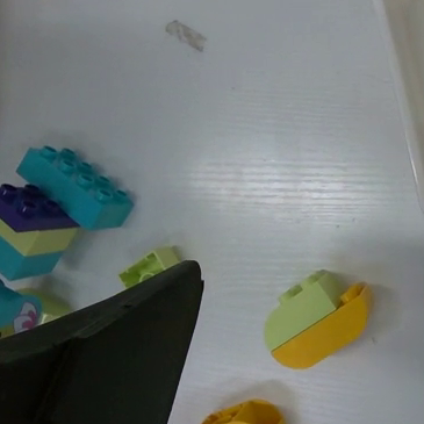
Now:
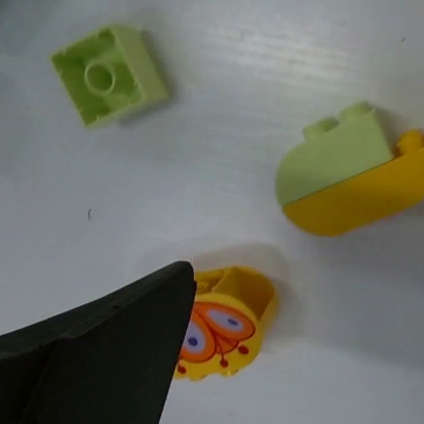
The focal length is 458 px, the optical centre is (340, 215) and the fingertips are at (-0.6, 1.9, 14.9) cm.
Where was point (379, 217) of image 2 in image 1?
[335, 349]
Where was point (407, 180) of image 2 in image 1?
[349, 321]
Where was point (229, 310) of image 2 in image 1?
out of view
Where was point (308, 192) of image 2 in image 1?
[287, 339]
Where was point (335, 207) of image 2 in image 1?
[305, 347]
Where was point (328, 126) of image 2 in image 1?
[295, 292]
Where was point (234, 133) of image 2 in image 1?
[238, 303]
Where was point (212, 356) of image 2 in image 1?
out of view
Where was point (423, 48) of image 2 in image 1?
[353, 229]
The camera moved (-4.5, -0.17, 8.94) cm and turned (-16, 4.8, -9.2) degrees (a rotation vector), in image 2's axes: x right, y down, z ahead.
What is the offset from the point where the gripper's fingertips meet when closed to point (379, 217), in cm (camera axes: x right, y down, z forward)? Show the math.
In image 1: (335, 349)
Lens distortion: small
Without the rotation = (335, 349) rotated by (16, -4.8, 9.2) degrees = (287, 213)
Disparity in x = 287 − 379 = -92 px
Pixels from centre = 287 − 340 = -53 px
Depth = (focal length × move right − pixels from centre × move ahead) ÷ disparity = (458 × (-4.5) − (-53) × 8.94) ÷ (-92) = (-2061 − (-473.82)) ÷ (-92) = -1587.18 ÷ (-92) = 17.3 cm
Right of the camera = (x − centre x) × depth ÷ focal length = (379 − 340) × 17.3 ÷ 458 = 1.5 cm
Down from the camera = (y − centre y) × depth ÷ focal length = (217 − 215) × 17.3 ÷ 458 = 0.1 cm
Offset = (right, down, depth) − fingertips = (1.5, 0.1, 17.3) − (-0.6, 1.9, 14.9) = (2.1, -1.8, 2.4) cm
If I closed now, would that point be between the fingertips? no
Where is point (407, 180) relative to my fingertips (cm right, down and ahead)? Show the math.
In image 1: (349, 321)
Lens distortion: small
Without the rotation = (349, 321) rotated by (16, -4.8, 9.2) degrees = (304, 189)
Disparity in x = 304 − 407 = -103 px
Pixels from centre = 304 − 340 = -36 px
Depth = (focal length × move right − pixels from centre × move ahead) ÷ disparity = (458 × (-4.5) − (-36) × 8.94) ÷ (-103) = (-2061 − (-321.84)) ÷ (-103) = -1739.16 ÷ (-103) = 16.9 cm
Right of the camera = (x − centre x) × depth ÷ focal length = (407 − 340) × 16.9 ÷ 458 = 2.5 cm
Down from the camera = (y − centre y) × depth ÷ focal length = (180 − 215) × 16.9 ÷ 458 = -1.3 cm
Offset = (right, down, depth) − fingertips = (2.5, -1.3, 16.9) − (-0.6, 1.9, 14.9) = (3.1, -3.2, 2.0) cm
If I closed now, would that point be between the fingertips? no
